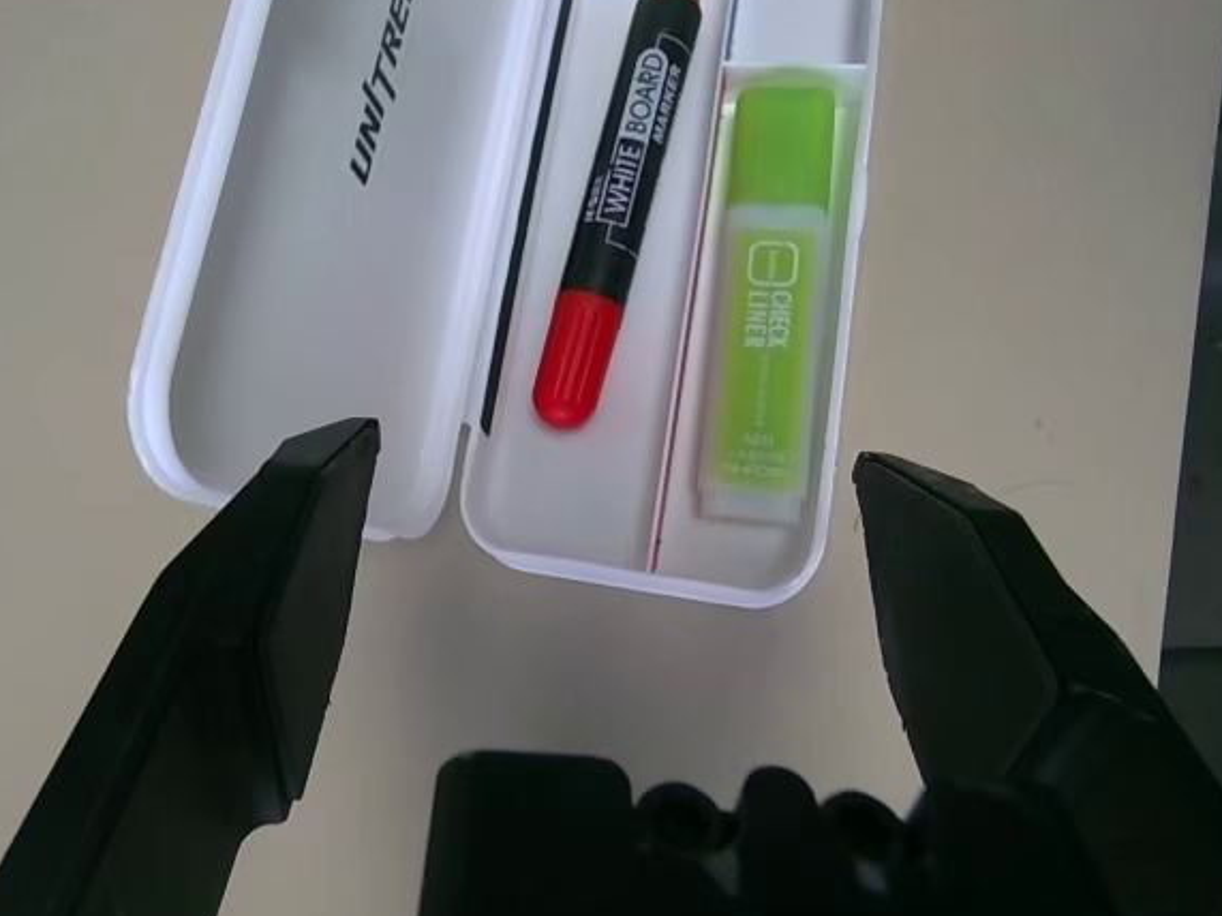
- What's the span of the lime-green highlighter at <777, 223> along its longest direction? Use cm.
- Roughly 11.3 cm
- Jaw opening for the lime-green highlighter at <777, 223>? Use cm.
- Roughly 2.3 cm
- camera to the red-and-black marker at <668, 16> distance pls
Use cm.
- Roughly 22.5 cm
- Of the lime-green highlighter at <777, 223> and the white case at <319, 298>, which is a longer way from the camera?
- The lime-green highlighter
